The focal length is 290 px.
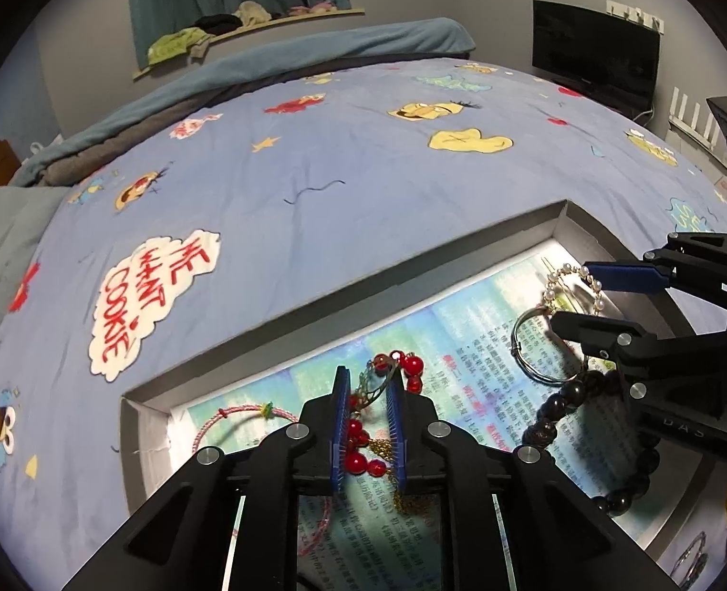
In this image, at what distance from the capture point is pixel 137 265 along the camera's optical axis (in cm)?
22.5

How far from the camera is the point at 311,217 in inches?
9.01

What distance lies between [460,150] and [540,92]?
494 mm

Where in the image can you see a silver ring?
(515,340)

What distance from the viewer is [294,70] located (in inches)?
28.48

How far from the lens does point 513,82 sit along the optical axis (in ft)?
1.728

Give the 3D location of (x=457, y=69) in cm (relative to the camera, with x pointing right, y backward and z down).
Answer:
(26.3, -62.4, -64.9)

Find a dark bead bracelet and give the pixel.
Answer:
(541, 426)

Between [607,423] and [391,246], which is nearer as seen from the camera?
[607,423]

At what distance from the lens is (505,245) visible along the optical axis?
0.523 feet

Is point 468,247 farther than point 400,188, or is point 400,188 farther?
point 400,188

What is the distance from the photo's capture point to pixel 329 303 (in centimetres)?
13.6

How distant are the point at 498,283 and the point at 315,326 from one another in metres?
0.107

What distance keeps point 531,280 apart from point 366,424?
126 mm

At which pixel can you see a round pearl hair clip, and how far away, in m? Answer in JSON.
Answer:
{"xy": [566, 269], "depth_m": 0.148}

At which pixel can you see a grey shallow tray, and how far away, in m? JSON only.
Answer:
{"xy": [369, 283], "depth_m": 0.138}

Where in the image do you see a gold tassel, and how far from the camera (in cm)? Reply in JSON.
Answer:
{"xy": [414, 504], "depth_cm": 9.9}

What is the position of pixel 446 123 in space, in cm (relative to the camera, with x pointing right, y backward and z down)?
(10.9, -33.1, -22.9)

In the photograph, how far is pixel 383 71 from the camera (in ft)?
2.106

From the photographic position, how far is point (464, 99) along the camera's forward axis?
0.410 m

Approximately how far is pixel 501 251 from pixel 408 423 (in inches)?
4.85

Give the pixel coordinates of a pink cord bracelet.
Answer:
(226,414)
